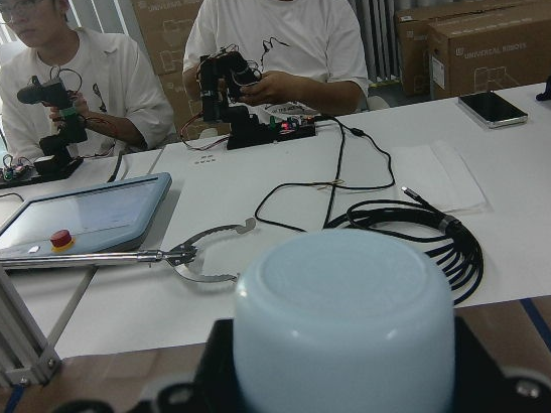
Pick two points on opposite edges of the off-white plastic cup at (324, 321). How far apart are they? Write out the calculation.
True size ≈ 5.4 cm
Edges: (234, 321), (452, 321)
Apparent size = 452 − 234 = 218 px
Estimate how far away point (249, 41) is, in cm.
138.0
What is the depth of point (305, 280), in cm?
11.9
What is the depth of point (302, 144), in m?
0.98
